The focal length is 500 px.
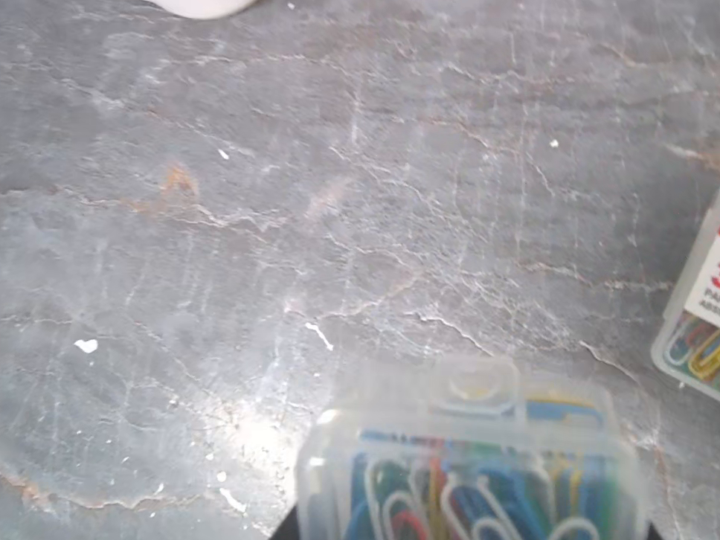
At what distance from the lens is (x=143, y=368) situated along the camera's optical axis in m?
0.255

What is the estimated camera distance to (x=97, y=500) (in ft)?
0.853

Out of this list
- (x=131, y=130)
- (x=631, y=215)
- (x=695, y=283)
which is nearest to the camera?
(x=695, y=283)

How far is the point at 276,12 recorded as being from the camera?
238 mm

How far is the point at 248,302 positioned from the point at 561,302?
0.136 meters

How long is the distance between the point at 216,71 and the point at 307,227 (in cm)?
8.6

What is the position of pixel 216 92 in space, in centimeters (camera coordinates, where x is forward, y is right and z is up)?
(24.9, -6.5, 7.9)

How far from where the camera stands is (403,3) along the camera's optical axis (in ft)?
0.704

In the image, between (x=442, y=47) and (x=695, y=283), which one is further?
(x=442, y=47)

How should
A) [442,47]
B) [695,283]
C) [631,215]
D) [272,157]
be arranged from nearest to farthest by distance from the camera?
[695,283] → [631,215] → [442,47] → [272,157]

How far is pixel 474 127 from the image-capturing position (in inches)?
7.88

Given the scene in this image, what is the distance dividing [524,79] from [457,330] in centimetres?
10.0

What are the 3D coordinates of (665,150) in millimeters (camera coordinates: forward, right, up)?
(171, 118, 43)

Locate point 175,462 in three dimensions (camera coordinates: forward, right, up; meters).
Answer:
(0.246, -0.076, -0.076)

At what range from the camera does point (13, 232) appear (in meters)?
0.289

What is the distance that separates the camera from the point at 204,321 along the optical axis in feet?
0.802

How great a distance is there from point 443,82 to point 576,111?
57 mm

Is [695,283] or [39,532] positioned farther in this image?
[39,532]

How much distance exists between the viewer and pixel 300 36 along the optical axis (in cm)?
23.3

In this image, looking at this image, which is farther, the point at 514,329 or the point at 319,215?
the point at 319,215

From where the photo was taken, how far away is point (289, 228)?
231 mm

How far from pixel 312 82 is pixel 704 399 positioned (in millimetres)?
201
